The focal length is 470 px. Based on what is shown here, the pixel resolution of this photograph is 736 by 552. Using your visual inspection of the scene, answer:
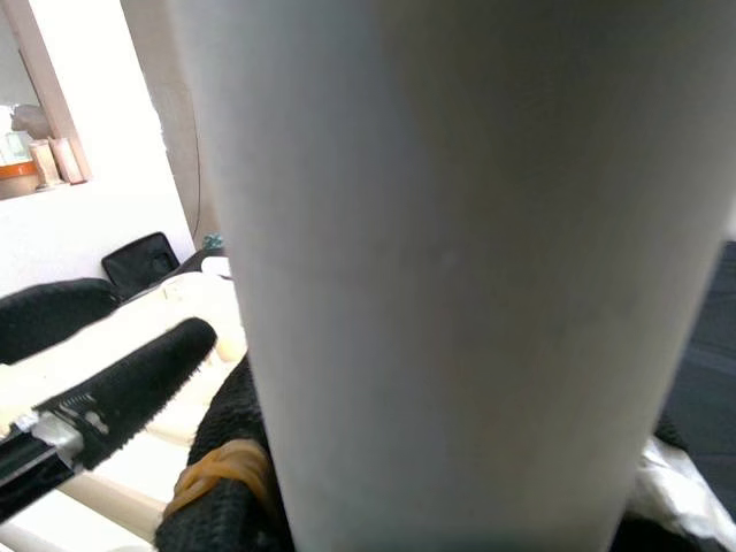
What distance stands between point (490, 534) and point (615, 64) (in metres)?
0.057

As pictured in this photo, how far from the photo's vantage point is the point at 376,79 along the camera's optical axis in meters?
0.041

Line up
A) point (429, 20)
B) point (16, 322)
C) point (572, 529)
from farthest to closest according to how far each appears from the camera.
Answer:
point (16, 322), point (572, 529), point (429, 20)

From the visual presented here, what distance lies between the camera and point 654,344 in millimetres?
55

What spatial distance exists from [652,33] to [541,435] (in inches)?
1.59

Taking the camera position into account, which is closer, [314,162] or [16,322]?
[314,162]

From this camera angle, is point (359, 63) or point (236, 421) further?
point (236, 421)

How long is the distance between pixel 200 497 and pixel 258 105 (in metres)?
0.049

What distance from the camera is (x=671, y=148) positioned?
0.134 feet

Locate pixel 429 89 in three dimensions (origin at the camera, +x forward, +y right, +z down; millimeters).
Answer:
(38, 5, -15)

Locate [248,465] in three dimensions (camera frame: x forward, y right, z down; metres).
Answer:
(0.064, -0.017, 0.027)

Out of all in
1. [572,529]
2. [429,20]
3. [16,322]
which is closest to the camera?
[429,20]

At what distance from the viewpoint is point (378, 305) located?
52 millimetres

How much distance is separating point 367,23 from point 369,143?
0.010 meters

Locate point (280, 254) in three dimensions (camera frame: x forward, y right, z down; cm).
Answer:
(5.3, -1.0, -0.2)

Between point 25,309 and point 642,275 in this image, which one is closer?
point 642,275

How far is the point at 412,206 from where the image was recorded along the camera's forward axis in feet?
0.153

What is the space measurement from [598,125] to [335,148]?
0.93 inches

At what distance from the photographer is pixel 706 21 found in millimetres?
37

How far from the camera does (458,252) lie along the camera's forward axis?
0.157 ft

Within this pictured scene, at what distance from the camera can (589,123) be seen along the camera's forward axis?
0.130 ft

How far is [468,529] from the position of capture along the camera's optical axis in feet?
0.199

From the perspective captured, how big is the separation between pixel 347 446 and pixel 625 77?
47 mm
